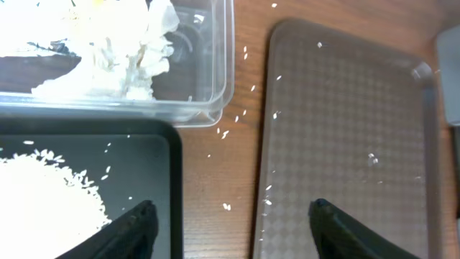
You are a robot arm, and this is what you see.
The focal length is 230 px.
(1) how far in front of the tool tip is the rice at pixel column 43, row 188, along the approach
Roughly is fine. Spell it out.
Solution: Four inches
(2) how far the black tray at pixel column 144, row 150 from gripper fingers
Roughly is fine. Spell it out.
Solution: Seven inches
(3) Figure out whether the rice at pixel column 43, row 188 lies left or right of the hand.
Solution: Left
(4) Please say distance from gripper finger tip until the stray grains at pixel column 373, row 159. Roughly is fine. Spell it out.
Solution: Twelve inches
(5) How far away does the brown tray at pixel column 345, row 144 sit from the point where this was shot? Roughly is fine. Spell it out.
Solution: Thirteen inches
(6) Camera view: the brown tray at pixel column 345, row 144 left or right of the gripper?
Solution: Right
